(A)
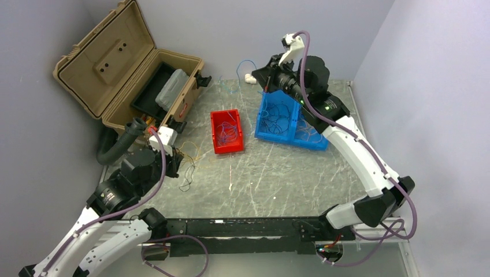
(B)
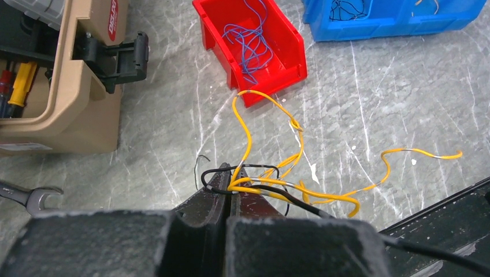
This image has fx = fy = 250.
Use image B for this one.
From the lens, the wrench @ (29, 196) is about 35.0 cm away.
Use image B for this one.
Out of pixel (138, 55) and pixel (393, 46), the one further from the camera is pixel (393, 46).
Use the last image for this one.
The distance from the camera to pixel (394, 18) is 43.2 cm.
